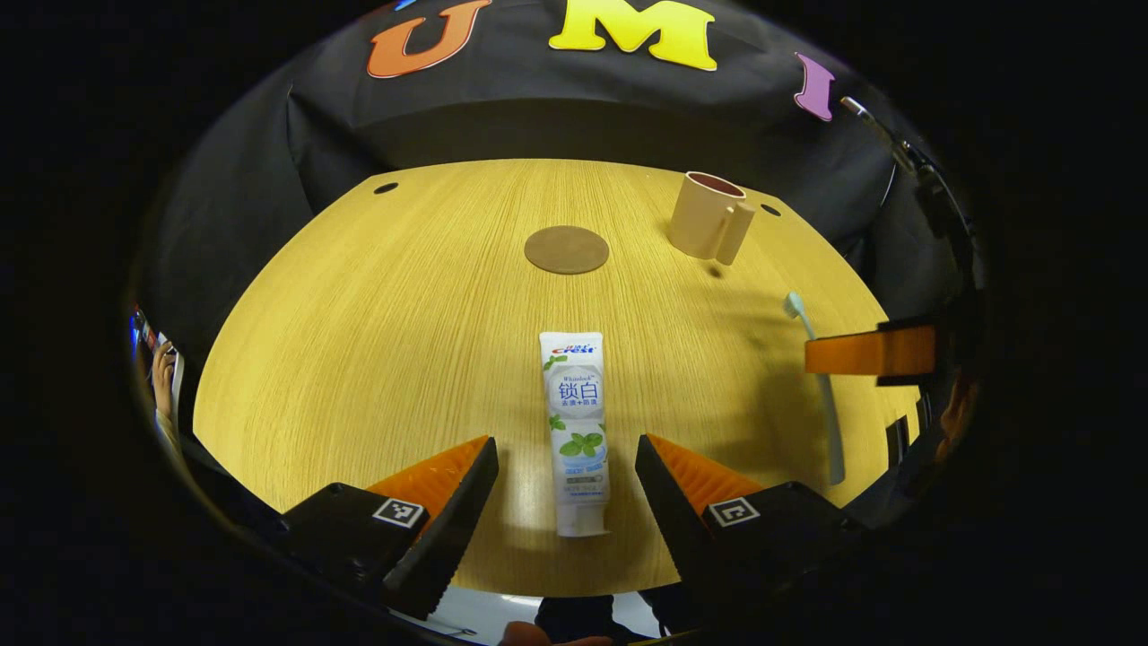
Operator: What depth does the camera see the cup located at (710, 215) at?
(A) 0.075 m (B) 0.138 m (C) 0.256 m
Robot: (C) 0.256 m
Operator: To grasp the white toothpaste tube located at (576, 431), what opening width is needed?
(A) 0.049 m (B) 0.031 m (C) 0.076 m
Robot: (B) 0.031 m
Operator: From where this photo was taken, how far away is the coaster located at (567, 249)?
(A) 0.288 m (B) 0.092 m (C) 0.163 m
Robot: (A) 0.288 m
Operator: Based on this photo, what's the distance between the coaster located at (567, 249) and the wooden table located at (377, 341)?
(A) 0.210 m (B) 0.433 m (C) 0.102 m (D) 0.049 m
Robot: (A) 0.210 m
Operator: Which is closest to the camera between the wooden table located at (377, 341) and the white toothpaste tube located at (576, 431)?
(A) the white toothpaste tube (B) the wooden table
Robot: (A) the white toothpaste tube
